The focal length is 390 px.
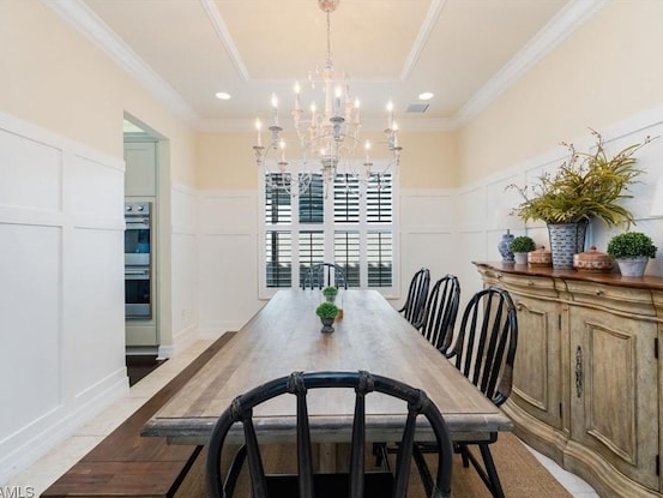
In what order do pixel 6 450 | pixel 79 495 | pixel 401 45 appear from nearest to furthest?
pixel 79 495 < pixel 6 450 < pixel 401 45

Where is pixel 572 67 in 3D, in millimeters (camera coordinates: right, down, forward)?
(1731, -1299, 2784)

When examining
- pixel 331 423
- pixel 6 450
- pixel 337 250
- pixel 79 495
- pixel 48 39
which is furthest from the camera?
pixel 337 250

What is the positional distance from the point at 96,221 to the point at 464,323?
2.76 m

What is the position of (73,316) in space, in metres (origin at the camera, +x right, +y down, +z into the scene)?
(-1.80, 0.47, 2.74)

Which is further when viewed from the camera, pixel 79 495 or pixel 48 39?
pixel 48 39

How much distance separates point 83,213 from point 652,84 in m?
3.67

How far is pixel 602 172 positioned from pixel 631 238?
20.3 inches

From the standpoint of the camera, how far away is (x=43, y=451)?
2.39 m

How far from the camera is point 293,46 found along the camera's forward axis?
327 centimetres

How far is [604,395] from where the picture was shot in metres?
1.92

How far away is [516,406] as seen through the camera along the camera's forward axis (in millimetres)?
2649

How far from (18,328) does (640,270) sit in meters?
3.38

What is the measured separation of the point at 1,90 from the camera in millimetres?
2136

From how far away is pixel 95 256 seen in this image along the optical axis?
2997 mm

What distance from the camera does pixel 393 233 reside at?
531 cm

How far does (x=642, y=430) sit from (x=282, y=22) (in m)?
3.27

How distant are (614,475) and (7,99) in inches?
146

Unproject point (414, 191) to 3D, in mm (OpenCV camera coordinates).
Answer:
(1118, -777, 5248)

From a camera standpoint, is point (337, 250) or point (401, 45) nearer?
point (401, 45)

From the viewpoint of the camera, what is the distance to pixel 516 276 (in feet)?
8.58

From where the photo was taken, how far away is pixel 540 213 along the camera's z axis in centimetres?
264

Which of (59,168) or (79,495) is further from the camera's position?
(59,168)
